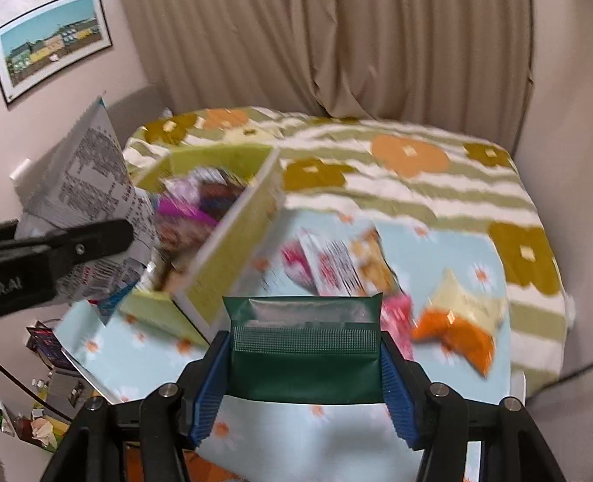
Quick one: depth of the dark green packet at [304, 350] in cm? Digits only.
9.8
Quick one: the striped flower blanket at [431, 176] nearer the lens than the light-blue flowered table at [343, 442]? (Y/N)
N
From where this photo was taken, how far away is the green box at [230, 249] in cm? Digits only.
31.9
How far is the point at [110, 76] from me, looking through this camera in cm? Digits only.
106.3
what depth is the point at [312, 282] at
Answer in cm. Digits only.
34.5
